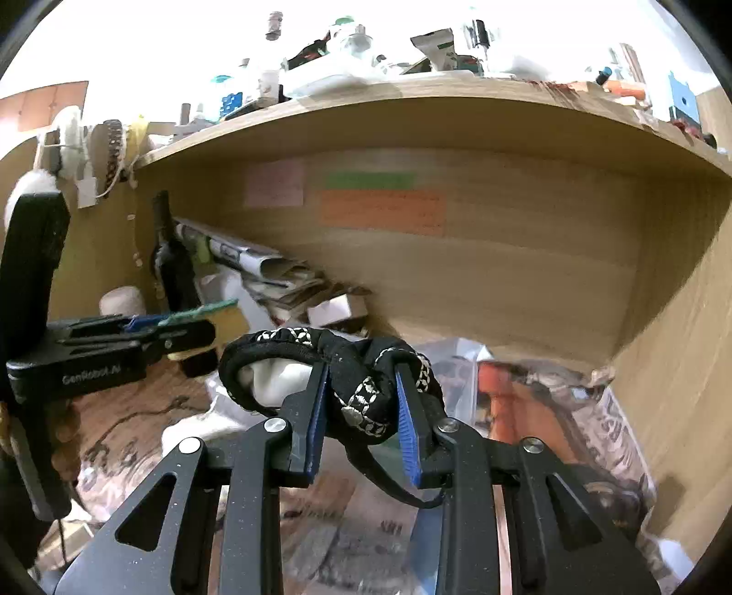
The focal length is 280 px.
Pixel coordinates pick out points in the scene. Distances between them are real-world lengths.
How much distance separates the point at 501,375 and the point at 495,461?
15.43 inches

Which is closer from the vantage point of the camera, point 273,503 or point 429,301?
point 273,503

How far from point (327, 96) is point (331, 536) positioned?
35.5 centimetres

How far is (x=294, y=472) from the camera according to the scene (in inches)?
2.42

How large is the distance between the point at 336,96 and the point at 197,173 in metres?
0.44

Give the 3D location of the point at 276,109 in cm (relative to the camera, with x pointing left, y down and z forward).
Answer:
(7.1, -16.6, 19.3)

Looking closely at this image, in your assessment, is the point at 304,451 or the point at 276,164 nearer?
the point at 304,451

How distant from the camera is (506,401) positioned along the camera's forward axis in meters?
0.34

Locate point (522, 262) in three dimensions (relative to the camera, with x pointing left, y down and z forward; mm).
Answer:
(-230, -58, 348)

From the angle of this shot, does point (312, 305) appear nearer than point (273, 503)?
No

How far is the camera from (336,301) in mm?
418

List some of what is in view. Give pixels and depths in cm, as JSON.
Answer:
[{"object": "sponge", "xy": [206, 314], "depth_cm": 17.7}]

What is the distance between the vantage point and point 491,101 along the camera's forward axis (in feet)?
0.45

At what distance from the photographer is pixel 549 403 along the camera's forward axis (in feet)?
1.07

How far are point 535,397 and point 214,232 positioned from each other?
1.855ft

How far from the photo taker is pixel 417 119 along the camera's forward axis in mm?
209

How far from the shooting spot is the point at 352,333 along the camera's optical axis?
441 millimetres

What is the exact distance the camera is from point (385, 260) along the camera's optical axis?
43.8 cm
